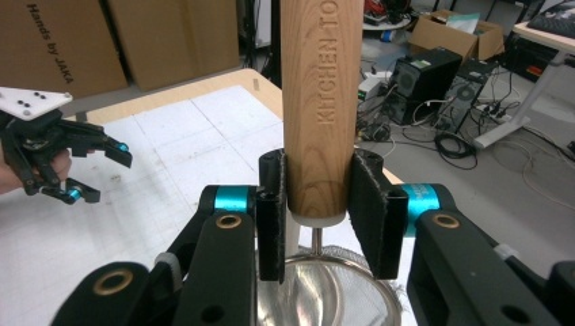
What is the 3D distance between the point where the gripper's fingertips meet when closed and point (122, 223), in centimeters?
41.8

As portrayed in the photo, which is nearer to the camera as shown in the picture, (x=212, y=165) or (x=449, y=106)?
(x=212, y=165)

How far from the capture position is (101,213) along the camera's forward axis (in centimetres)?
44.6

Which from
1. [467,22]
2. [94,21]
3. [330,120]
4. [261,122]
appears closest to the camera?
[330,120]

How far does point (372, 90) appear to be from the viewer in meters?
1.926

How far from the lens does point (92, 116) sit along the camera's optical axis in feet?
2.149

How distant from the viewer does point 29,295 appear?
1.167ft

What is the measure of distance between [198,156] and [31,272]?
0.924 feet

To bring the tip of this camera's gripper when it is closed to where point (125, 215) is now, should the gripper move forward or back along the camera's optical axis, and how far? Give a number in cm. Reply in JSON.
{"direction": "forward", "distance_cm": 33.4}

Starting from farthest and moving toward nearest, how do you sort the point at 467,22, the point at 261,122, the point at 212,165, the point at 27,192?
the point at 467,22 > the point at 261,122 > the point at 212,165 > the point at 27,192

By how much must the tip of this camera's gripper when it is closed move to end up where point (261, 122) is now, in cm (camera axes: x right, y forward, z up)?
(-6.5, 52.2, 9.2)

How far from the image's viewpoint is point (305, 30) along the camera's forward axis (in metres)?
0.079

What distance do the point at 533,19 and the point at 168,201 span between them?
64.06 inches

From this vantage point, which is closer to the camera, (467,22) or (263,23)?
(263,23)

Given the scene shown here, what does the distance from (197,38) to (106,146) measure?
5.651 feet

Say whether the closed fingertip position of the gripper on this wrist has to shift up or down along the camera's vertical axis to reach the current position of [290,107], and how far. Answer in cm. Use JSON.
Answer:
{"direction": "up", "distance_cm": 2.3}

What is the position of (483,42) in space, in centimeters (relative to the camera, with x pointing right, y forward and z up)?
(149.5, 222.6, 91.1)

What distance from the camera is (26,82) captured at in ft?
5.248

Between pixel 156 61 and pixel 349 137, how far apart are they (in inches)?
80.01

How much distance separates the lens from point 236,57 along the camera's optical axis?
2174 millimetres

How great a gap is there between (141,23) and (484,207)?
202.9cm

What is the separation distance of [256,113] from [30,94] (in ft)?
1.300

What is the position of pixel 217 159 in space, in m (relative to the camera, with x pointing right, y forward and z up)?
(-0.128, 0.544, 0.006)

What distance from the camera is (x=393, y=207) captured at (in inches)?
2.77

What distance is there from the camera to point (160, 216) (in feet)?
1.467

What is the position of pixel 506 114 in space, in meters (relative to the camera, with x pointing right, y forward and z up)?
(1.409, 1.877, 0.307)

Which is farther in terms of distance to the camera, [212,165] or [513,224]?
[513,224]
